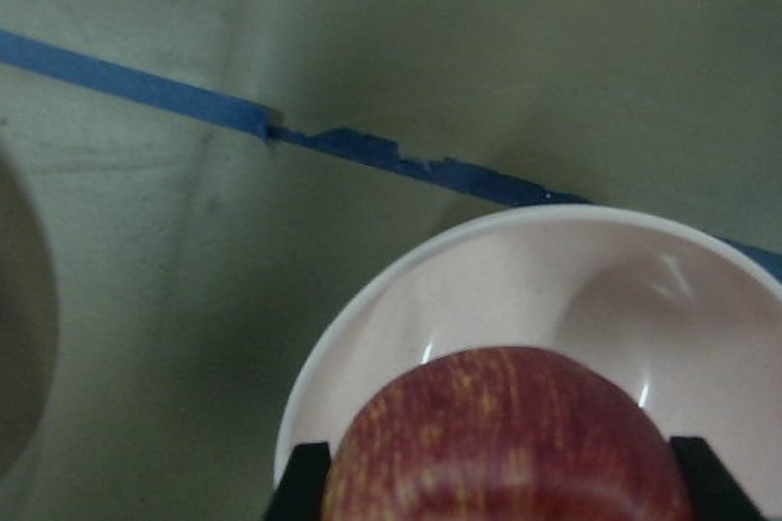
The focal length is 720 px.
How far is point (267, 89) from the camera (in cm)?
23.2
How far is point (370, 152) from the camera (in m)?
0.237
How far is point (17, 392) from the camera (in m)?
0.251
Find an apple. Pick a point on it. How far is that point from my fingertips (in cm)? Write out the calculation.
Where the fingertips would meet: at (495, 470), depth ≈ 16.0 cm
Apple: at (500, 465), depth ≈ 11.7 cm
Ahead = object depth − fingertip depth = 11.7 − 16.0 = -4.3 cm
Right of the fingertips ≈ -0.2 cm
Down from the fingertips ≈ -1.7 cm
Straight-line distance = √(ahead² + right² + down²) = √((-4.3)² + (-0.2)² + (-1.7)²) = 4.6 cm
